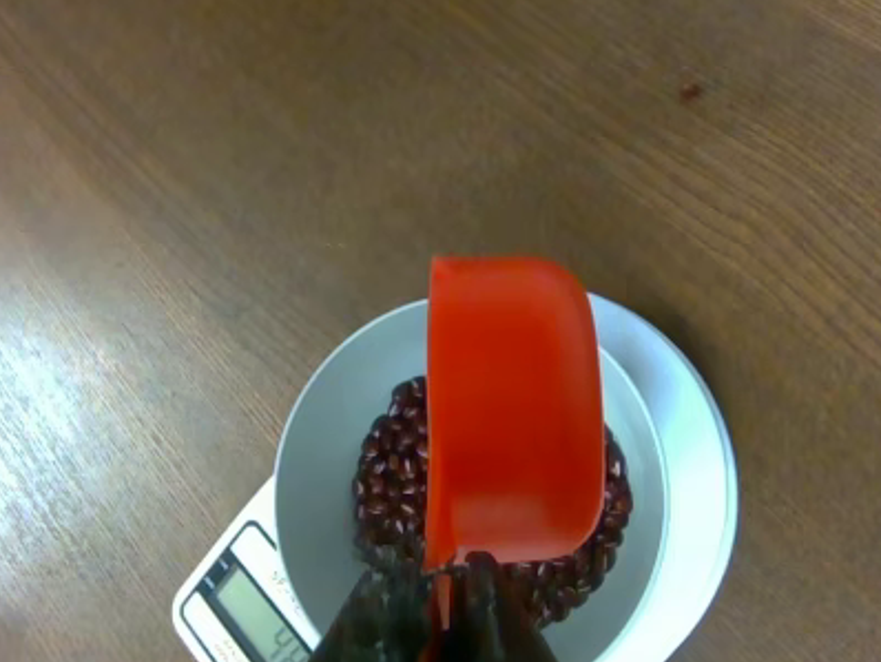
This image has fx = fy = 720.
Okay, and how long is the red plastic scoop seen at (x=516, y=379)? Give it in inches. Answer: 2.0
Would you say the red plastic scoop seen at (x=516, y=379) is wider than 0.44in? Answer: yep
Looking at this photo, is the white bowl seen at (x=377, y=357) or the red plastic scoop seen at (x=516, y=379) farther from where the picture was taken? Answer: white bowl
